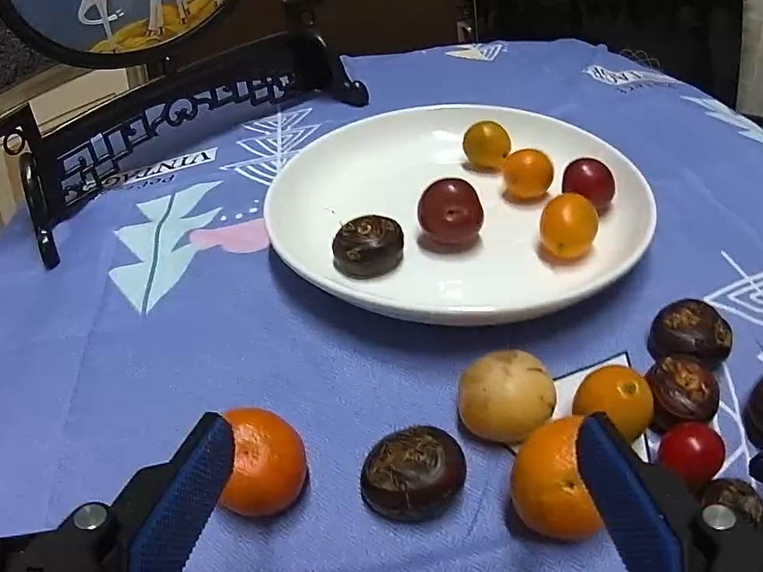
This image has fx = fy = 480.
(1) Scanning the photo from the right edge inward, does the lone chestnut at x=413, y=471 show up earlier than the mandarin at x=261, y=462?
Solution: yes
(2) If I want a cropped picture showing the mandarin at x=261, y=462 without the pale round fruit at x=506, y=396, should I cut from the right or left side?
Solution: right
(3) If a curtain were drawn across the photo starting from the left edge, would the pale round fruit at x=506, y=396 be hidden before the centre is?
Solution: no
